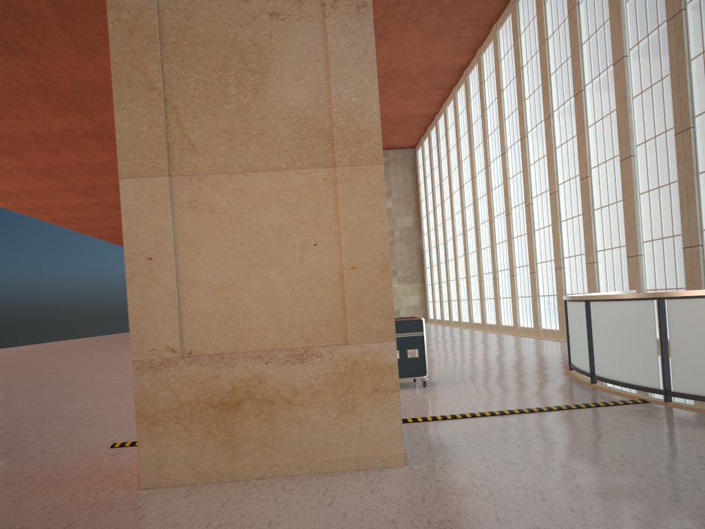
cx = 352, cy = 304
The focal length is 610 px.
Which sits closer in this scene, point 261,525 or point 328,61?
point 261,525

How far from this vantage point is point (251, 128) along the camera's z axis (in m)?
7.03

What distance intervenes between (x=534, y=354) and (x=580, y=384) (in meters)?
6.71

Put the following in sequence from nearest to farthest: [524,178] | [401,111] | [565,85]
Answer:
1. [565,85]
2. [524,178]
3. [401,111]

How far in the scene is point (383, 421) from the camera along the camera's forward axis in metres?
7.08

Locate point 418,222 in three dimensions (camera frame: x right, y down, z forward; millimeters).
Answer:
(6722, -8325, 61640)

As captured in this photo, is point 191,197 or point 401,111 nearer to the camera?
point 191,197

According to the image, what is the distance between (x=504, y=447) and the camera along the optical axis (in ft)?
24.9

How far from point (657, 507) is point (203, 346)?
15.8 feet

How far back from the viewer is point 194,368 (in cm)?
694

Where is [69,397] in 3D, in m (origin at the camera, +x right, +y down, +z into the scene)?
(-7.55, 2.47, 16.27)

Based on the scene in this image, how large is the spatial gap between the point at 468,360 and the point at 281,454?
12149 mm

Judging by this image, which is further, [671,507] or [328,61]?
[328,61]

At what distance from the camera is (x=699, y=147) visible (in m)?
17.9

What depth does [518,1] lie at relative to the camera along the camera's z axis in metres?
31.2

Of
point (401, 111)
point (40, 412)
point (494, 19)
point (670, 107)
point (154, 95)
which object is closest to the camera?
point (154, 95)

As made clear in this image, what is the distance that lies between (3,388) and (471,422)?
16988 millimetres

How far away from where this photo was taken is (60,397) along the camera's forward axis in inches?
647

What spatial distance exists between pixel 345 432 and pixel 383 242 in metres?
2.24

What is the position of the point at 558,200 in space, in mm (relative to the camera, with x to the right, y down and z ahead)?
(9459, -4785, 27948)

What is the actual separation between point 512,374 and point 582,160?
560 inches

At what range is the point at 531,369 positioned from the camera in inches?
596

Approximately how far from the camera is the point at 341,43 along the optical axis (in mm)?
7078
